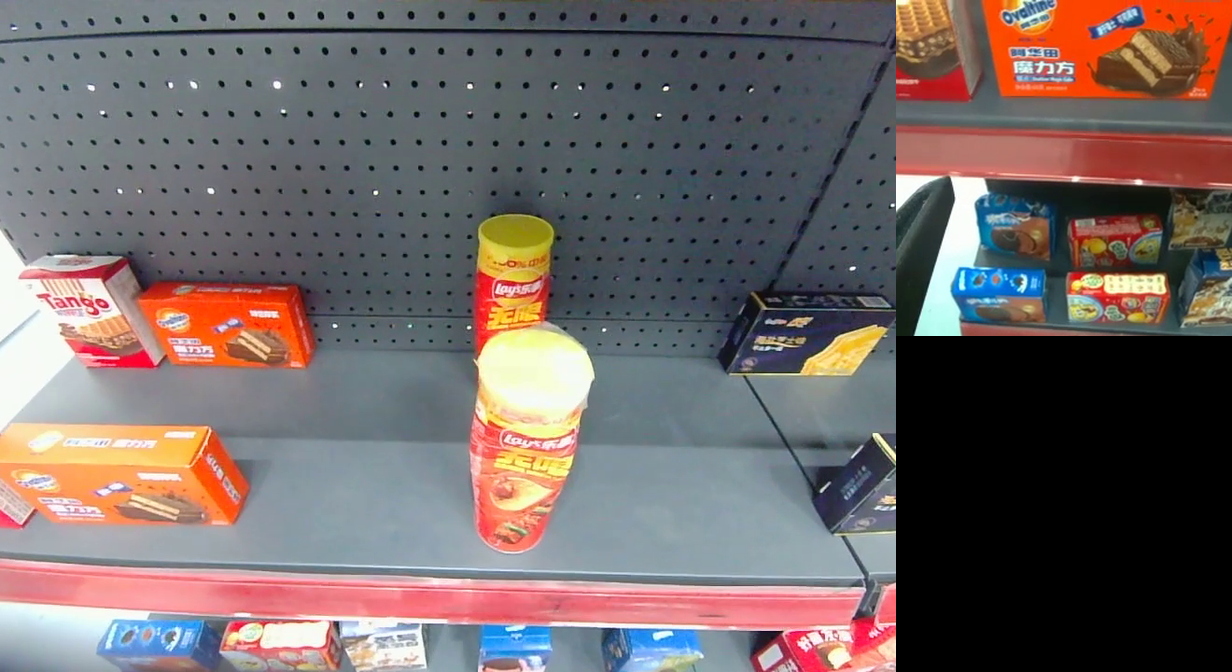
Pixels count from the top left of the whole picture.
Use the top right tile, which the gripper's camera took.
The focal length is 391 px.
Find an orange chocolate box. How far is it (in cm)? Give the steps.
Position in the image: (1113, 47)
Endpoints: (992, 49), (1224, 49)
Size in pixels = 1224 − 992 = 232 px
Real size ≈ 16.6 cm
Depth = focal length × real size ÷ size in pixels = 391 × 16.6 ÷ 232 = 28.0 cm
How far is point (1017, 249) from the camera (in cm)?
64.6
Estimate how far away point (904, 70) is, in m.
0.296
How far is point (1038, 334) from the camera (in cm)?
60.0
